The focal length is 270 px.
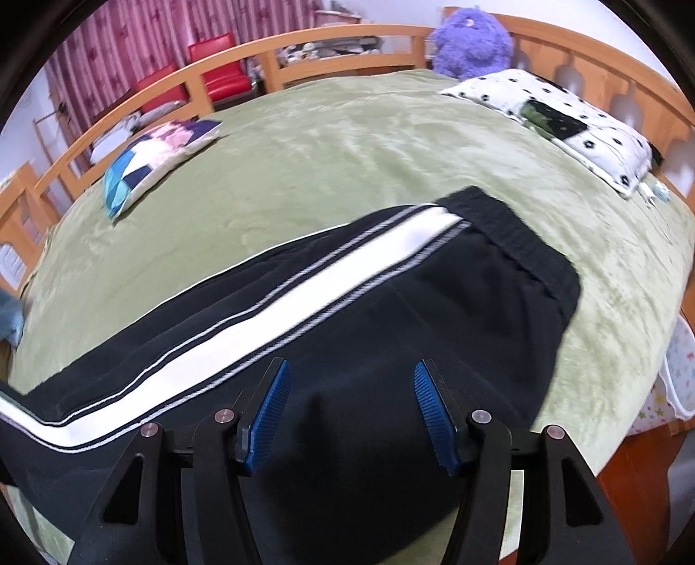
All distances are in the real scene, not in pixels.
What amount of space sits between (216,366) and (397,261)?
0.551 feet

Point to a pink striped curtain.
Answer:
(152, 34)

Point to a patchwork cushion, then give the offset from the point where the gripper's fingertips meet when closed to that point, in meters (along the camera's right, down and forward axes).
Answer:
(152,157), offset (-0.467, -0.361, 0.301)

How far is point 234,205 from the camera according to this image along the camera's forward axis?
352 mm

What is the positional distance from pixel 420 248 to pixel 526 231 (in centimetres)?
9.4

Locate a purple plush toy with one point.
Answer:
(471, 41)

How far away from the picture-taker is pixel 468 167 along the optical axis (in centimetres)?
34.9

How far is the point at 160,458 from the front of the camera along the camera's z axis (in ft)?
0.17

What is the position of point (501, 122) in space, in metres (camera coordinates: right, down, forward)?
(0.376, -0.440, 0.497)

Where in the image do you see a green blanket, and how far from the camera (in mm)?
(347, 144), 425 mm

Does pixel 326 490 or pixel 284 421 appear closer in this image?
pixel 326 490

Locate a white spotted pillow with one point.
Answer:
[606, 154]

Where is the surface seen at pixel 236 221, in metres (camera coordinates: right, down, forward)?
(-0.157, -0.101, 0.329)

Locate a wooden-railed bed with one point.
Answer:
[347, 32]

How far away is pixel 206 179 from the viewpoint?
0.43m

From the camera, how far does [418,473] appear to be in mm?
130

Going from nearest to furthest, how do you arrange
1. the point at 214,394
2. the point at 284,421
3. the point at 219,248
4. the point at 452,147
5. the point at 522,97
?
the point at 284,421 < the point at 214,394 < the point at 219,248 < the point at 452,147 < the point at 522,97

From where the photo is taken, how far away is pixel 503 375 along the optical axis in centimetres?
14.9

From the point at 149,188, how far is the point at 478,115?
33.07 inches

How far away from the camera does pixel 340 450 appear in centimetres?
14.4

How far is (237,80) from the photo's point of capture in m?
1.18

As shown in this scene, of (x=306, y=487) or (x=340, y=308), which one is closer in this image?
(x=306, y=487)

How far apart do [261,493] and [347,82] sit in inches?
43.05
